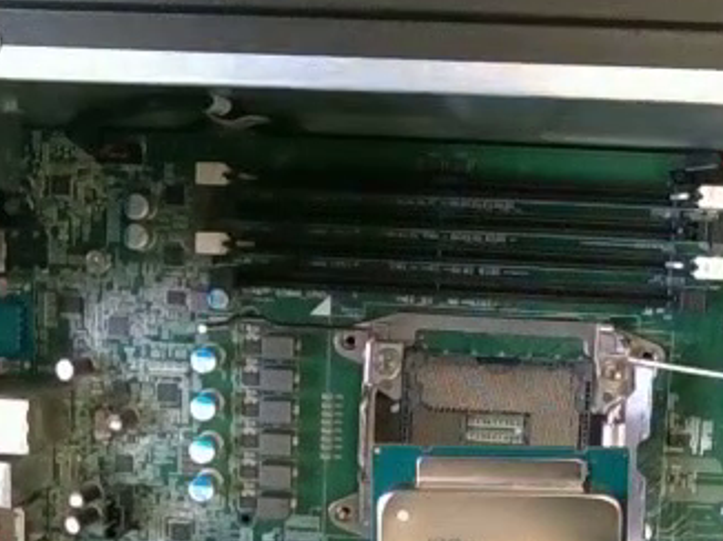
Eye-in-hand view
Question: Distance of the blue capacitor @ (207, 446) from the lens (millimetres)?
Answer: 279

